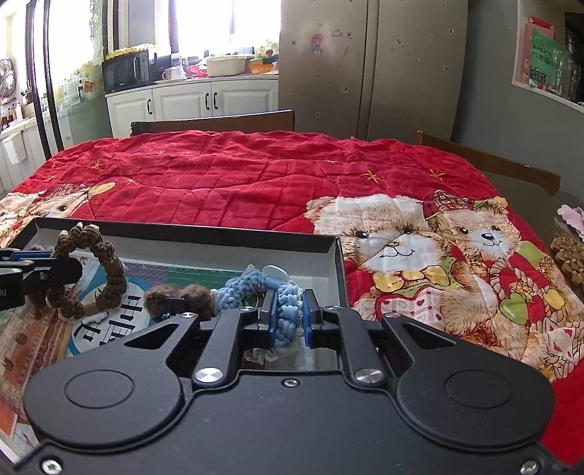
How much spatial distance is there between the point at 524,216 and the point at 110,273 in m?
0.536

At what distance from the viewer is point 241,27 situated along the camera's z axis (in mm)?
1613

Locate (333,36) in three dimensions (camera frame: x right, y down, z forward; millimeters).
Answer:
(194, -870, 989)

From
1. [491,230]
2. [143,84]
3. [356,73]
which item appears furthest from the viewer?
[143,84]

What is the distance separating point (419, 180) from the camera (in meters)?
0.353

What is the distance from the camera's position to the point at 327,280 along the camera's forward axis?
0.188m

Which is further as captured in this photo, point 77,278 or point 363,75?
point 363,75

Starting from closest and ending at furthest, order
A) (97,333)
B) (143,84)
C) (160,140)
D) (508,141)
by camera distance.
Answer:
(97,333) → (160,140) → (508,141) → (143,84)

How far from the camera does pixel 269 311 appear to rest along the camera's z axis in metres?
0.107

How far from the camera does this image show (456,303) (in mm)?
186

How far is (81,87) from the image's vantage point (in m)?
1.404

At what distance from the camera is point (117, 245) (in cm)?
20.6

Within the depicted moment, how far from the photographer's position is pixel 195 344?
0.077 m

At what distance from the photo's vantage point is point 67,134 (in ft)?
4.524

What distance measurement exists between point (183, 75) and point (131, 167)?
158.3cm

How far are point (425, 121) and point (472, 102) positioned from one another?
0.291 metres

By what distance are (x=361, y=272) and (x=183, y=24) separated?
237.3 cm

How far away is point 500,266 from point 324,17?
4.009 feet

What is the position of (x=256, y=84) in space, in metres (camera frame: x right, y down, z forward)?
(-0.209, -0.879, 1.475)

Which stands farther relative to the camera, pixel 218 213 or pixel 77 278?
pixel 218 213

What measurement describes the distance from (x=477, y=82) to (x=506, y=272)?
1.266 m

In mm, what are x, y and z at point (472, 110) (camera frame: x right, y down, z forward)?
(904, -593, 1030)
